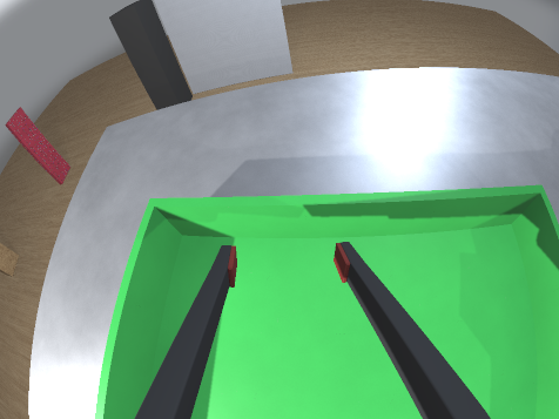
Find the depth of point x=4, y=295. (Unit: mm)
About 1115 mm
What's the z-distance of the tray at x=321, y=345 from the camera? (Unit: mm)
About 136 mm
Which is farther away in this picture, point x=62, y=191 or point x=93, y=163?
Point x=62, y=191
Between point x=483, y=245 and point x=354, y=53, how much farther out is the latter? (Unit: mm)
About 1773 mm
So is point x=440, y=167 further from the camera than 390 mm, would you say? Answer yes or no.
No
